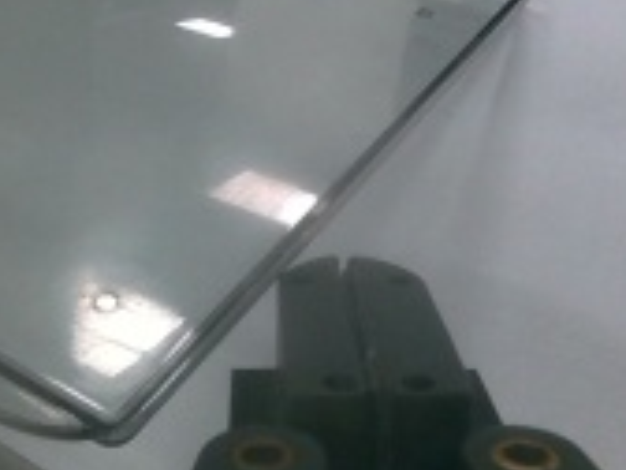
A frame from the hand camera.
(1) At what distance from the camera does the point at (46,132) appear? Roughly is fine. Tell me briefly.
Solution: I'd say 0.15 metres.
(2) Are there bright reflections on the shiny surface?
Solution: Yes, there are.
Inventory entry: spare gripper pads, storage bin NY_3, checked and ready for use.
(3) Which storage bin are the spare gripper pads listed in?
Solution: The spare gripper pads are listed in storage bin NY_3.
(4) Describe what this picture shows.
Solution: A dark gripper with its fingers together points toward the rim of a glossy, greyish surface with bright reflections, with a plain pale area to the right.
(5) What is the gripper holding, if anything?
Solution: The gripper doesn't appear to be holding anything.
